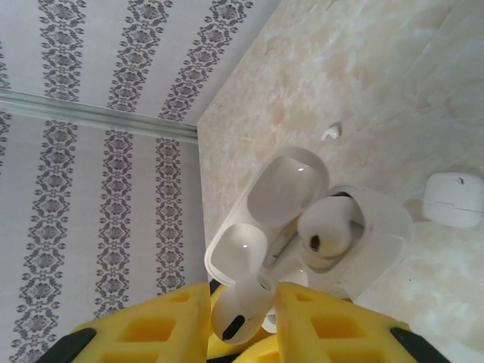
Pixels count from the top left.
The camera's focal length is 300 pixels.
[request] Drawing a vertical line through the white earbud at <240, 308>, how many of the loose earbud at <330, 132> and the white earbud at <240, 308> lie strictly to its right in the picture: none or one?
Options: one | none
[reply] one
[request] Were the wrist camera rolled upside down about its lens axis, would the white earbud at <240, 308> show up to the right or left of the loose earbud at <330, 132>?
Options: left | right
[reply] right
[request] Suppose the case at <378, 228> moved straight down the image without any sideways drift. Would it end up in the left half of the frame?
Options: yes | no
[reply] no
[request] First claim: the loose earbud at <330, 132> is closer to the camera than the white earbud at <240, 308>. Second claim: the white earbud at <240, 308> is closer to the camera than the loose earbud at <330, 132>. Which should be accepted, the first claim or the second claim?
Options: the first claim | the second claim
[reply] the second claim
